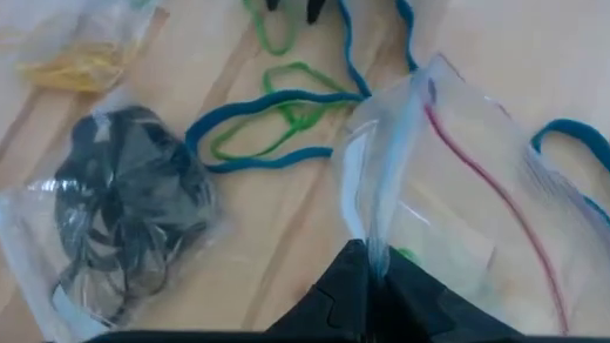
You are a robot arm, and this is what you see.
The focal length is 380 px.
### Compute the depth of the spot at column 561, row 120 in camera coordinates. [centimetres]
24.5 centimetres

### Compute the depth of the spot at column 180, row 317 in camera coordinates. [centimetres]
26.3 centimetres

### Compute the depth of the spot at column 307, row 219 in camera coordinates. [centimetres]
26.5 centimetres

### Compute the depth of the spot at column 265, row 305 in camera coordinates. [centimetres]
25.4 centimetres

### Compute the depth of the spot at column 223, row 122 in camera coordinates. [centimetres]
29.8 centimetres

